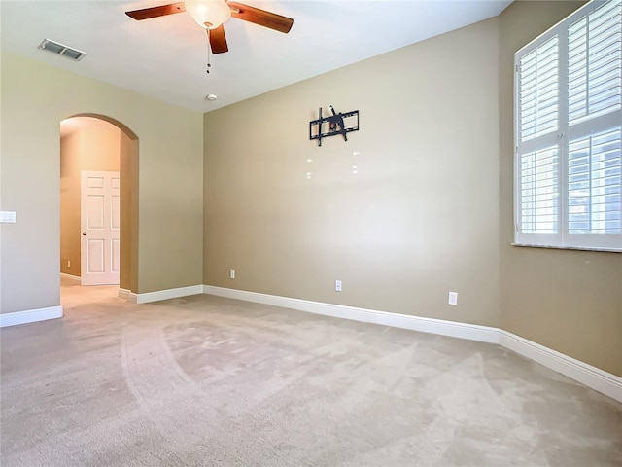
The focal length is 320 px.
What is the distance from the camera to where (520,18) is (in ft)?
8.43

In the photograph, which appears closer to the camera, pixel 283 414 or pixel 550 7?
pixel 283 414

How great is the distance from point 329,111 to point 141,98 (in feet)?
8.81

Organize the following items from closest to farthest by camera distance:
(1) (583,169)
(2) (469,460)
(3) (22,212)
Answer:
(2) (469,460), (1) (583,169), (3) (22,212)

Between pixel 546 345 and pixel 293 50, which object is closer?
pixel 546 345

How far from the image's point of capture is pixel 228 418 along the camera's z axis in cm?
168

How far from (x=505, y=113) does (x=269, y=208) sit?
2.88 m

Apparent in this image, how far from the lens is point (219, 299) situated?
15.5ft

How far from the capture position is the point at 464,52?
296cm

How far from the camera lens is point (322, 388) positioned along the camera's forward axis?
6.57 feet

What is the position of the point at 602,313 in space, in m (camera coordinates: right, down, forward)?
(1.83, 0.50, 2.01)

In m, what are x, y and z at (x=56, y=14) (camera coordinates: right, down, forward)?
(-2.17, -1.87, 2.73)

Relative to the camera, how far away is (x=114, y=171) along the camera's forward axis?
6352mm

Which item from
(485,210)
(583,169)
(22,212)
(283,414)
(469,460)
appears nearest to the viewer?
(469,460)

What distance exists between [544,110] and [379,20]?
156 centimetres

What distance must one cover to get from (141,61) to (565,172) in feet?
13.6

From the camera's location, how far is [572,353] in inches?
85.9

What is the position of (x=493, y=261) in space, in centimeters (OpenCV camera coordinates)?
(161, 25, 283)

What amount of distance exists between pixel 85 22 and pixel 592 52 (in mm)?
3955

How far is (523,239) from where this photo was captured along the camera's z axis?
2566mm

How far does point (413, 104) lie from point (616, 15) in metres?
1.55

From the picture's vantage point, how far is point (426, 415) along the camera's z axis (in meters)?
1.72

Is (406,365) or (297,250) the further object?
(297,250)
